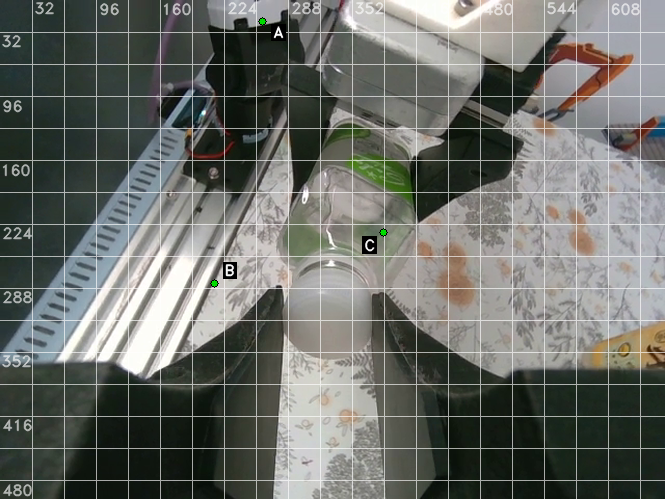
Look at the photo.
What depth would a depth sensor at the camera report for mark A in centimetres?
37.1 centimetres
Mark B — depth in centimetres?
40.8 centimetres
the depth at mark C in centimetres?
18.5 centimetres
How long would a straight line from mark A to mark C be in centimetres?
28.6 centimetres
